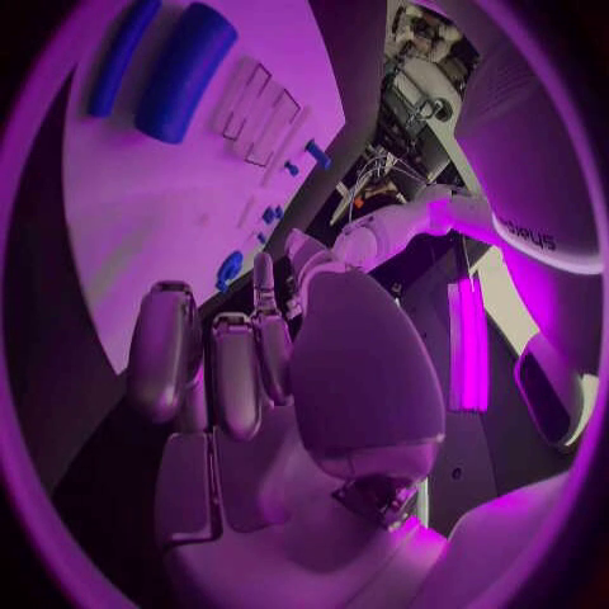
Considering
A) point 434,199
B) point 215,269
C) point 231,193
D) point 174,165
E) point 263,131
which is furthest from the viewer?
point 434,199

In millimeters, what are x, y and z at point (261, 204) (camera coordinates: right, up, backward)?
(-65, 134, -265)

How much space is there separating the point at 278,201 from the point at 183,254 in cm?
20.1

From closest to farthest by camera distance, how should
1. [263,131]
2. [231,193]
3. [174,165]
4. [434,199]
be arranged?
[174,165] < [263,131] < [231,193] < [434,199]

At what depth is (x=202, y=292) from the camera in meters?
0.288

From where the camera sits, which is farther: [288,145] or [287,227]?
[287,227]

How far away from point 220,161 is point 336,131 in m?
0.271

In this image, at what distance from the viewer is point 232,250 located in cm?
29.6

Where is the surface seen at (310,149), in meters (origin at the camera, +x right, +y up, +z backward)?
(0.016, 0.197, -0.227)

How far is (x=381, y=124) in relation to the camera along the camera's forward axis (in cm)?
45.7

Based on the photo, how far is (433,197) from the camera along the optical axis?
1.288ft

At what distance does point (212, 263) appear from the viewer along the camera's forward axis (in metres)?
0.257

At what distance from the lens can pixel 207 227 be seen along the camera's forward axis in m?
0.187

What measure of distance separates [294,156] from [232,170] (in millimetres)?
117

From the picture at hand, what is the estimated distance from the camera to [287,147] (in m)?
0.193

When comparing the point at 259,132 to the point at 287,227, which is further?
the point at 287,227

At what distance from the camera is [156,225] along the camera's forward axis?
4.44 inches

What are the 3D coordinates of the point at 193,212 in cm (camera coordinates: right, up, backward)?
(-11.2, 7.7, -14.8)

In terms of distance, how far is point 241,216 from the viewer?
0.240 meters

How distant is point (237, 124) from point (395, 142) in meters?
0.674

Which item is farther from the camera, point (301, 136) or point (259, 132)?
point (301, 136)

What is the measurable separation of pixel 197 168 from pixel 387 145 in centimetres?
73.8
